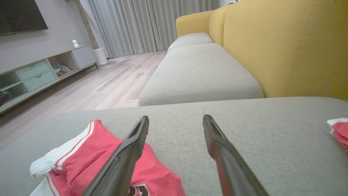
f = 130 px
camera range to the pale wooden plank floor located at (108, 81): 2.02 m
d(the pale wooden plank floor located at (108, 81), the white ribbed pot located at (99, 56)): 1.44 m
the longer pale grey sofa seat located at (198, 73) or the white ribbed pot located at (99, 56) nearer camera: the longer pale grey sofa seat
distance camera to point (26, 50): 1.86 m
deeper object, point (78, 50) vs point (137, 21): point (137, 21)
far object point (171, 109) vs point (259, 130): point (171, 109)
